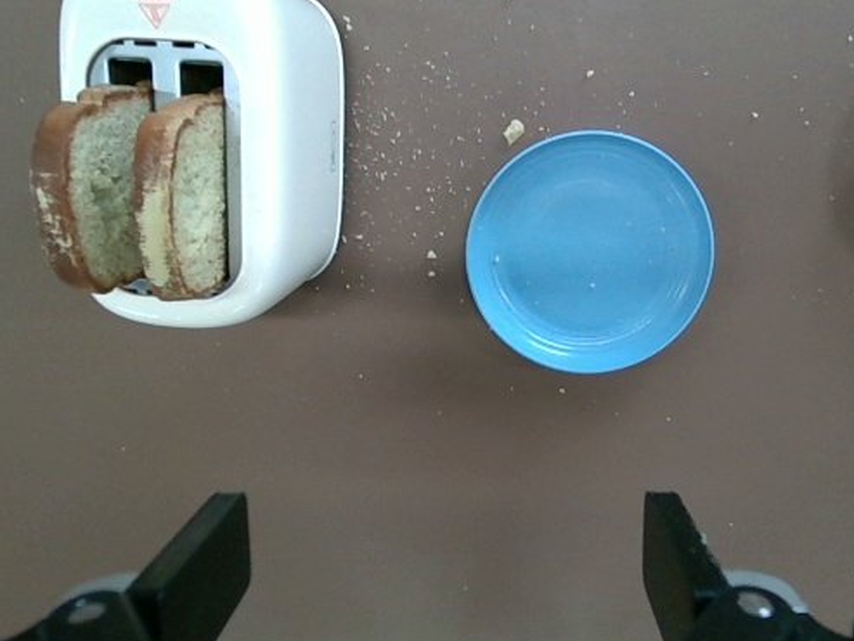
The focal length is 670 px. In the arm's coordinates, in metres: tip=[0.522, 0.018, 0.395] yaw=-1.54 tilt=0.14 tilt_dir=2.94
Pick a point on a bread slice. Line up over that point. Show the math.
Bread slice: at (82, 175)
Spot straight below the gripper: (492, 224)
Error right in the image ≈ -0.197 m
Error up in the image ≈ 0.066 m
Image right, in the arm's axes = (cos(yaw), sin(yaw)) = (cos(-1.54), sin(-1.54)) = (0.031, -1.000)
Image up, in the arm's axes = (-sin(yaw), cos(yaw)) = (1.000, 0.031)
Move = error right × image right + error up × image up = -0.197 × (0.031, -1.000) + 0.066 × (1.000, 0.031) = (0.060, 0.199) m
Target = tip + move = (0.522, 0.018) + (0.060, 0.199) = (0.582, 0.217) m
Length of the move = √(0.060² + 0.199²) = 0.208 m
Already lined up (within 0.02 m)? 0.208 ≥ 0.02, so no
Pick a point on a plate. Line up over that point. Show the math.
Plate: at (591, 245)
Spot straight below the gripper: (492, 224)
Error right in the image ≈ 0.080 m
Error up in the image ≈ -0.020 m
Image right, in the arm's axes = (cos(yaw), sin(yaw)) = (cos(-1.54), sin(-1.54)) = (0.031, -1.000)
Image up, in the arm's axes = (-sin(yaw), cos(yaw)) = (1.000, 0.031)
Move = error right × image right + error up × image up = 0.080 × (0.031, -1.000) + (-0.020) × (1.000, 0.031) = (-0.018, -0.081) m
Target = tip + move = (0.522, 0.018) + (-0.018, -0.081) = (0.504, -0.063) m
Length of the move = √((-0.018)² + (-0.081)²) = 0.083 m
Already lined up (within 0.02 m)? 0.083 ≥ 0.02, so no
